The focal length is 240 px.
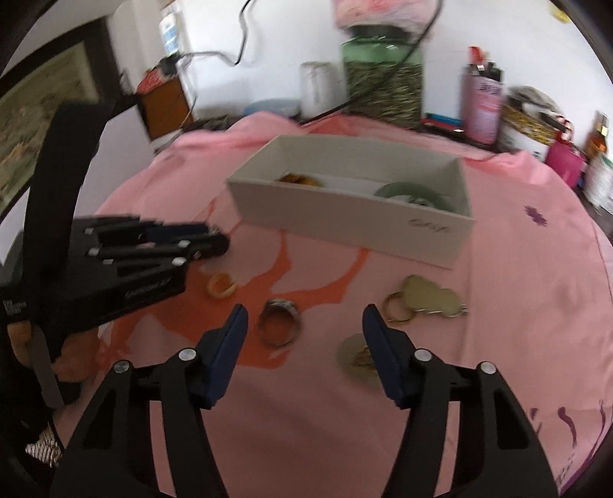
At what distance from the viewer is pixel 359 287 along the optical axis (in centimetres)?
14.9

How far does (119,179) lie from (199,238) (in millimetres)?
280

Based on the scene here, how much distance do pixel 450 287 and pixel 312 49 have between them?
0.48 metres

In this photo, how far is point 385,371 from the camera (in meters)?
0.08

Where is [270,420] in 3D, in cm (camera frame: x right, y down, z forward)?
(-1.8, 9.0, 10.0)

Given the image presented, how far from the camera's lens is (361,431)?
0.09m

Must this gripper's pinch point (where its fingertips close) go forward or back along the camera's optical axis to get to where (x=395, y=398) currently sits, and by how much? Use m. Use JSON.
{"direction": "back", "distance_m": 0.068}

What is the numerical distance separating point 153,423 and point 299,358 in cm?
10.8

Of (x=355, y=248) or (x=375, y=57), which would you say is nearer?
(x=355, y=248)

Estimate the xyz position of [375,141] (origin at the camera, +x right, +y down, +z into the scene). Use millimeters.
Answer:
(66, -101, 195)

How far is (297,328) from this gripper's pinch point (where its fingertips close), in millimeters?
12

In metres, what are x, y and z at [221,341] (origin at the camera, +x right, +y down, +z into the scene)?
(-0.032, 0.035, 0.082)

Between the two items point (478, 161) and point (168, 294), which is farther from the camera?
point (478, 161)

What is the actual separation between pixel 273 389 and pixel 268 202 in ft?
0.43

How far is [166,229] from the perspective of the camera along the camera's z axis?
164 millimetres

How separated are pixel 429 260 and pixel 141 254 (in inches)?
7.21

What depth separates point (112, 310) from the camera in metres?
0.08

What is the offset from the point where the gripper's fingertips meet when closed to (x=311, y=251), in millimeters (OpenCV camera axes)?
(4, -36, 46)

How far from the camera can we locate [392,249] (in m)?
0.16

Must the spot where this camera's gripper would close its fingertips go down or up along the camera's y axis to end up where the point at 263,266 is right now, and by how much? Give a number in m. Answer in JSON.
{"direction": "up", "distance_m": 0.025}

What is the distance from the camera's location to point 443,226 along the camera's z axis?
0.12 meters

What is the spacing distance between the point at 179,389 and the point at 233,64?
63.3 cm

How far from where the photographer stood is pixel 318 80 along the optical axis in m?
0.34

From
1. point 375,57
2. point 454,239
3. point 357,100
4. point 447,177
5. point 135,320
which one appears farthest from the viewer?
point 357,100

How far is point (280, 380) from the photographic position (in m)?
0.12

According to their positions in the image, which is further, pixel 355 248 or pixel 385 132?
pixel 385 132

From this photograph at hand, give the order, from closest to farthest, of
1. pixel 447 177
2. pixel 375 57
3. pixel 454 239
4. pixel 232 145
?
pixel 454 239 < pixel 447 177 < pixel 375 57 < pixel 232 145
